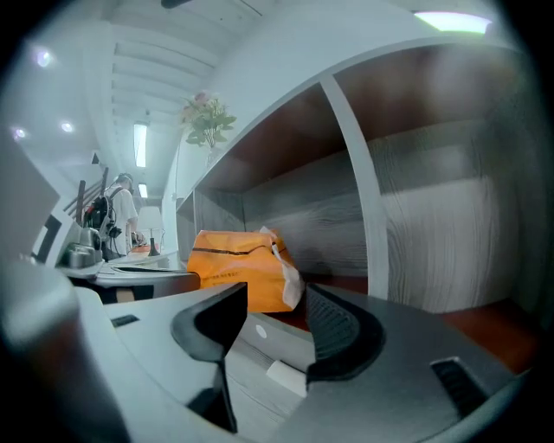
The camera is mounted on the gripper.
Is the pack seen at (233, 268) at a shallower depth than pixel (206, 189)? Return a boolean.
True
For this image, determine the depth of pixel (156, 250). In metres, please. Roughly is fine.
~0.79 m
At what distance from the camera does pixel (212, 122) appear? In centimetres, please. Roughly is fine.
~30 cm
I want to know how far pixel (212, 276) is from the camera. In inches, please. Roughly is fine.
~5 in
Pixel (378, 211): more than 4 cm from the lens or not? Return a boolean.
True
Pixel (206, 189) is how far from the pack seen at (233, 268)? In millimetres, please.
~235 mm
